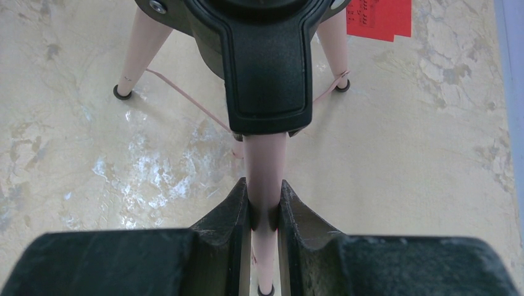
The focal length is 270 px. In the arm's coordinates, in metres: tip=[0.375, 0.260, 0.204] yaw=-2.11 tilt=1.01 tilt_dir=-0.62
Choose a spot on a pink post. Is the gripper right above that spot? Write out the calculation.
Pink post: pixel (264, 147)
Spot straight below the gripper: (243, 201)
Error right in the image ≈ -0.008 m, ignoring height (the point only appears right of the landing spot because of the viewpoint)
Error up in the image ≈ 0.016 m
Image right, in the arm's axes = (cos(yaw), sin(yaw)) = (cos(-2.11), sin(-2.11)) = (-0.513, -0.858)
Image up, in the arm's axes = (-sin(yaw), cos(yaw)) = (0.858, -0.513)
Move = error right · image right + error up · image up = -0.008 · (-0.513, -0.858) + 0.016 · (0.858, -0.513) = (0.018, -0.001) m
New position = tip + move = (0.375, 0.260) + (0.018, -0.001) = (0.393, 0.259) m
Distance to move = √(0.018² + (-0.001)²) = 0.018 m
Lined up (within 0.02 m)? 0.018 < 0.02, so yes
